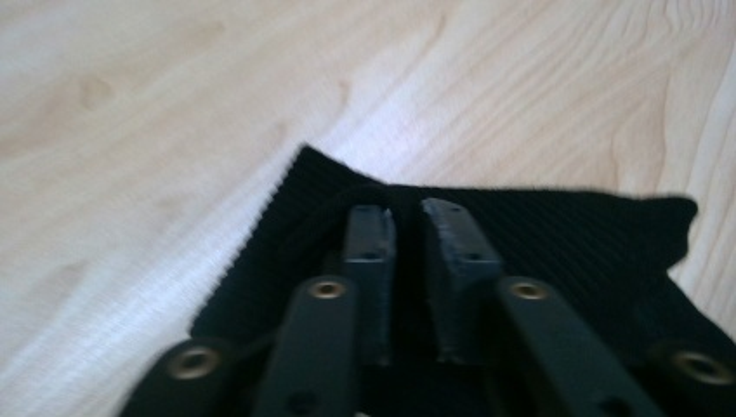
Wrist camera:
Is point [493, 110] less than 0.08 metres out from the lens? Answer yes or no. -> No.
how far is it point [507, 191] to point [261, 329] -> 0.096 metres.
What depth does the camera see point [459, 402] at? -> 0.094 metres.
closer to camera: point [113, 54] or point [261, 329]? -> Point [261, 329].
